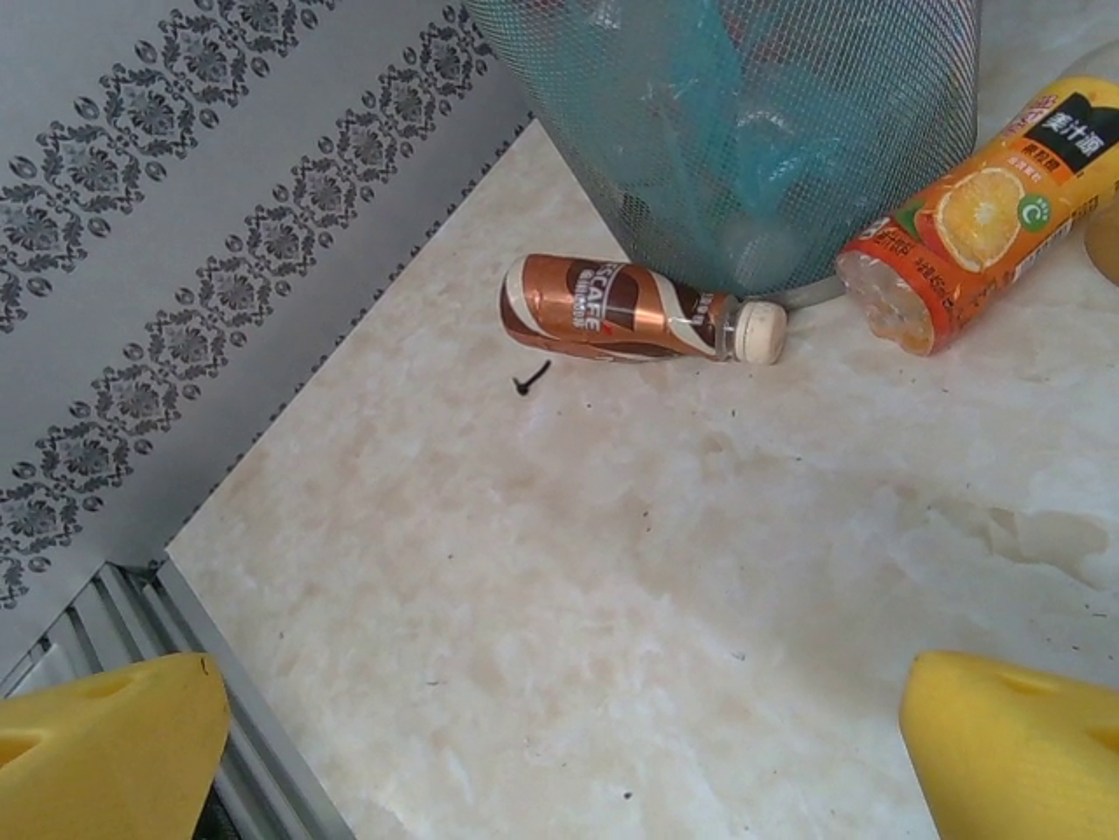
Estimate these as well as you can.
**If the orange juice bottle at (927, 270) is handed over to where the brown bottle at (565, 305) sits, which way does it travel in the image, left or right?**
left

**If you extend the line from the orange juice bottle at (927, 270) through the brown bottle at (565, 305) beyond the brown bottle at (565, 305), does it keep heading left or right horizontally?**
left

